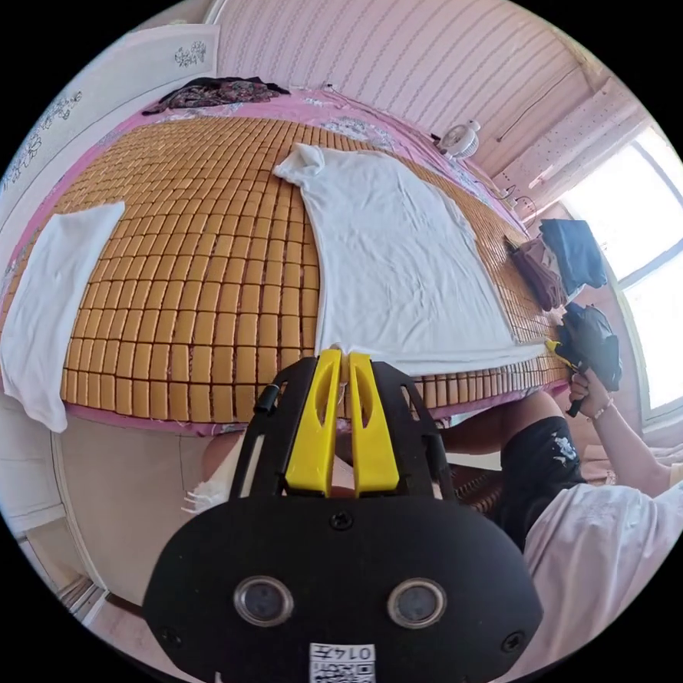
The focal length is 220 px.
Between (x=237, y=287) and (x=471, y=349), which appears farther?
(x=471, y=349)

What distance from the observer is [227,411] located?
0.626ft

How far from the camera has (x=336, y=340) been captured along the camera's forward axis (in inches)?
9.94

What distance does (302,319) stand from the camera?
0.249 metres

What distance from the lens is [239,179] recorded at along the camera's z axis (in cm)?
29.9

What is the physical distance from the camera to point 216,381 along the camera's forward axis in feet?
0.638

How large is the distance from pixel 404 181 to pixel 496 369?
522 mm

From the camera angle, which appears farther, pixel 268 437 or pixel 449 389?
pixel 449 389

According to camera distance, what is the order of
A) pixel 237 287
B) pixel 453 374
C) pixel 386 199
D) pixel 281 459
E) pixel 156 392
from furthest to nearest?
pixel 386 199, pixel 453 374, pixel 237 287, pixel 156 392, pixel 281 459

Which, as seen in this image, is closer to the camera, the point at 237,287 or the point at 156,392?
the point at 156,392

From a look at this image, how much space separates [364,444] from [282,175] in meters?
0.440

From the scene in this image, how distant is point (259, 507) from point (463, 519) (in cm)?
5.6

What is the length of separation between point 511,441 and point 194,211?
0.771m

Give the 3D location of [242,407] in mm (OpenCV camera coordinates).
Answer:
(-99, 64, 197)

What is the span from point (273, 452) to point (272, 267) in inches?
9.51

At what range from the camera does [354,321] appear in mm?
271

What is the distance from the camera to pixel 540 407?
38.9 centimetres

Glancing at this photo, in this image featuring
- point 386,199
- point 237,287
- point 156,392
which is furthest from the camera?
point 386,199

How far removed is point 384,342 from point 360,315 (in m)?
0.047

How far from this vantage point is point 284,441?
0.069m

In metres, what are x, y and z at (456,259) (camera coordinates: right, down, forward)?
(0.256, -0.187, 0.424)

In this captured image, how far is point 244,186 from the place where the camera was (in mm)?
294

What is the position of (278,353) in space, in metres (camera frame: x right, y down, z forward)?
(-0.068, 0.013, 0.228)
